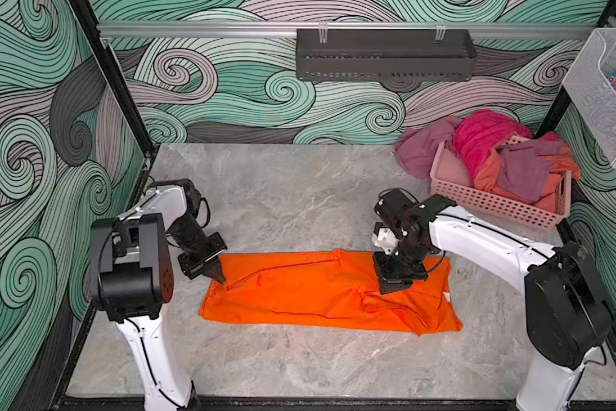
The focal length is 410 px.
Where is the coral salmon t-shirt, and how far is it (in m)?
(486, 177), 1.089 m
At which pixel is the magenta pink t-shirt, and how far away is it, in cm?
(477, 133), 110.6 cm
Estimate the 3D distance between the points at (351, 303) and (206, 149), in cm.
64.7
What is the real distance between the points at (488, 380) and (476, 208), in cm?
42.3
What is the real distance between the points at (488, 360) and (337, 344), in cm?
31.2
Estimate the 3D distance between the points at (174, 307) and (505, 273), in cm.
70.5
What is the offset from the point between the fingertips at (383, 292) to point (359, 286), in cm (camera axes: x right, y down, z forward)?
-4.6, 0.3, 5.7
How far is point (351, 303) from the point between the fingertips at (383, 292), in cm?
8.7
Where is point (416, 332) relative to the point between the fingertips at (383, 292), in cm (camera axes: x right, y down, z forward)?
6.6, 8.1, -1.0
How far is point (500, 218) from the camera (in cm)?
106.3
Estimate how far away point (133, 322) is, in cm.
55.3
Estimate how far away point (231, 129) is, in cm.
122.8
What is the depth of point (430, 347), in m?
0.86
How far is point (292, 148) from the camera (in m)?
1.24
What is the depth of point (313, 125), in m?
1.22
